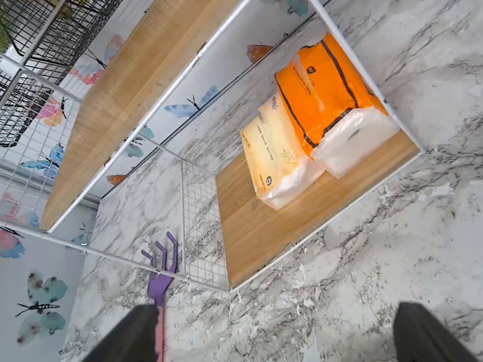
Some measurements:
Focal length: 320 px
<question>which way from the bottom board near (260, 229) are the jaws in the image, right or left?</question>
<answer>right</answer>
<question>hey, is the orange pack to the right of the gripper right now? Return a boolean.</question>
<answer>true</answer>
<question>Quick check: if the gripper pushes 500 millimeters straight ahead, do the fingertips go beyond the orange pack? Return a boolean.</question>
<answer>true</answer>
